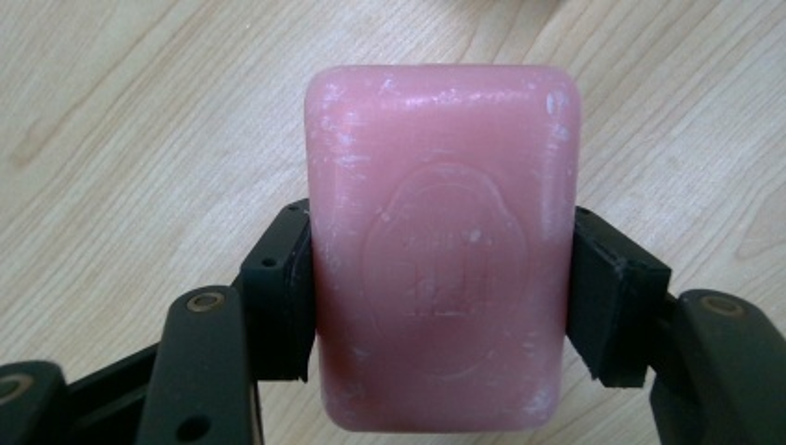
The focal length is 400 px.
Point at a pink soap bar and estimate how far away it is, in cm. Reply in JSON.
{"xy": [443, 143], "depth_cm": 6.4}
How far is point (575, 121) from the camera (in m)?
0.066
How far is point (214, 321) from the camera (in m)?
0.062
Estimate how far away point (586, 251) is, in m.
0.071
